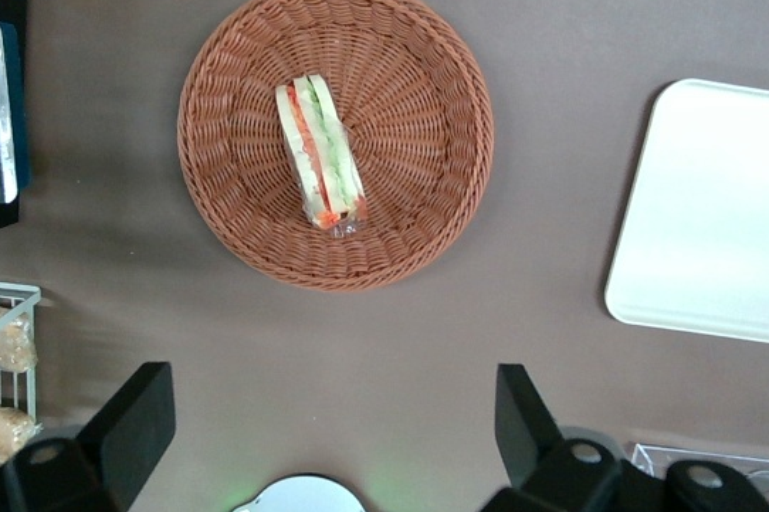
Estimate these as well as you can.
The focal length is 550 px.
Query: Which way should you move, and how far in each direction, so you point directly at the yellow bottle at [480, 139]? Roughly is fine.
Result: I can't see the yellow bottle here.
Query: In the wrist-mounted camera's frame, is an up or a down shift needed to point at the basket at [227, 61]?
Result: Up.
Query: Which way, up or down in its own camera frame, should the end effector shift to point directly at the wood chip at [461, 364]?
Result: I don't see the wood chip anywhere in the frame.
